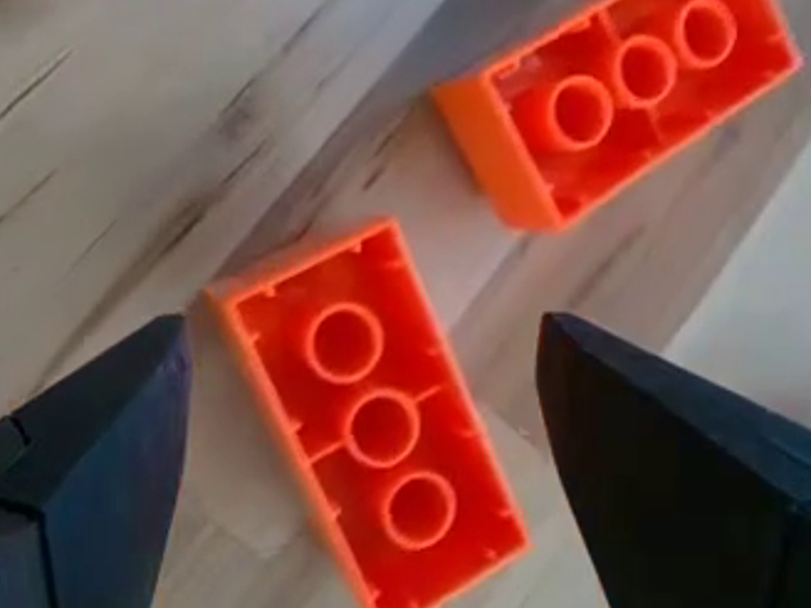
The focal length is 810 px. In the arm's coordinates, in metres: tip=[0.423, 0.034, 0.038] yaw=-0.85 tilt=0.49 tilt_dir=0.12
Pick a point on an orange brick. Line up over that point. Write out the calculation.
Orange brick: at (374, 418)
Where the gripper would land: (319, 330)
Offset right in the image ≈ 0.011 m
Offset up in the image ≈ -0.016 m
Image right, in the arm's axes = (cos(yaw), sin(yaw)) = (cos(-0.85), sin(-0.85)) = (0.660, -0.751)
Image up, in the arm's axes = (-sin(yaw), cos(yaw)) = (0.751, 0.660)
Move = offset right * image right + offset up * image up = 0.011 * (0.660, -0.751) + (-0.016) * (0.751, 0.660) = (-0.005, -0.019) m
New position = tip + move = (0.423, 0.034) + (-0.005, -0.019) = (0.418, 0.015) m
Distance to move = sqrt((-0.005)^2 + (-0.019)^2) = 0.01965 m
Lined up before the move (within 0.02 m)? 0.01965 < 0.02, so yes
